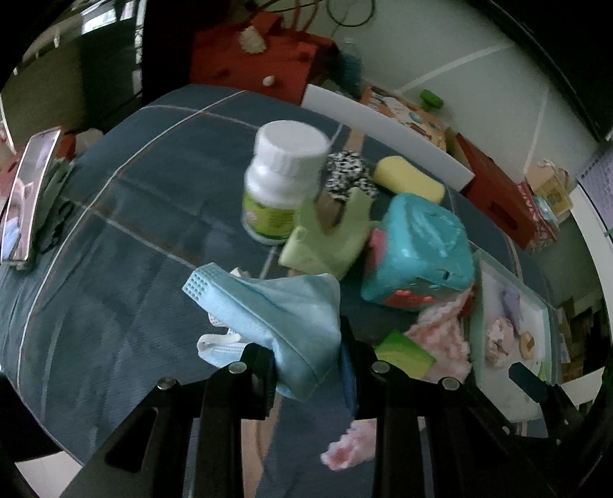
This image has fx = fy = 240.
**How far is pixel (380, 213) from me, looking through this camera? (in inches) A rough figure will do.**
It's roughly 11 inches from the lens.

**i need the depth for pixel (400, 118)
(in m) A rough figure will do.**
That's 0.44 meters.

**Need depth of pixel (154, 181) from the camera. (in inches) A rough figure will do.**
8 inches from the camera.

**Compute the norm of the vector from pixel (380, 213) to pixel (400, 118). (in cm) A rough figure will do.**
approx 34 centimeters

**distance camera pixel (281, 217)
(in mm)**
177 millimeters or so.

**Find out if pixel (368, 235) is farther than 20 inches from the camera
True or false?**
false

